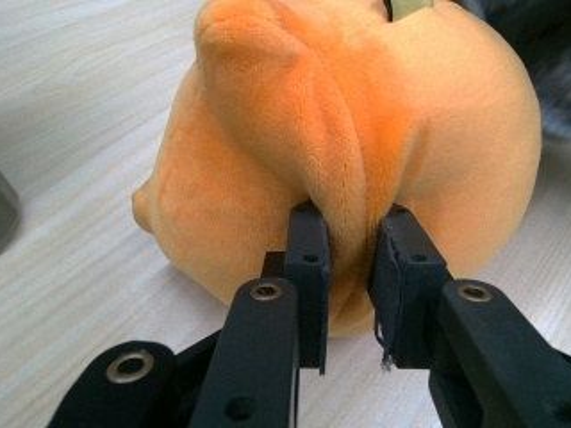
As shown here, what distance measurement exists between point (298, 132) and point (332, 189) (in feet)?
0.05

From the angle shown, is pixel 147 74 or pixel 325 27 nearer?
pixel 325 27

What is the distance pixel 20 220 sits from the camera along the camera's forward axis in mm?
193

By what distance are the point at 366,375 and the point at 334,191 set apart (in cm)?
10.5

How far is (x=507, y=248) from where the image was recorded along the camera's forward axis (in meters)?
0.19

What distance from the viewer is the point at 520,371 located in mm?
49

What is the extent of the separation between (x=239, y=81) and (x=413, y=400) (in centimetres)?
13.9

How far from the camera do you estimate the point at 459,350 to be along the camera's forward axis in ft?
0.19

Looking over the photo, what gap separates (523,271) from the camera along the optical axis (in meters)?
0.18

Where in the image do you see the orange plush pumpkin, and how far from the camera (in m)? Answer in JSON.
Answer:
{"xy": [338, 161], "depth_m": 0.081}

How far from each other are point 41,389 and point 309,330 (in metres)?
0.13

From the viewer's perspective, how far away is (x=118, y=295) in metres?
0.17

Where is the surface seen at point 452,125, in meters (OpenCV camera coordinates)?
(0.038, -0.020, 0.085)

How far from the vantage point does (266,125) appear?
82 millimetres

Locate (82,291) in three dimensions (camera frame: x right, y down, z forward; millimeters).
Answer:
(-88, 34, 175)

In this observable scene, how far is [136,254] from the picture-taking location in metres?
0.18

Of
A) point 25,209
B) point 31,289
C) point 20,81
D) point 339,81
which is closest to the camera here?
point 339,81

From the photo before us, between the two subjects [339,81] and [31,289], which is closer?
[339,81]
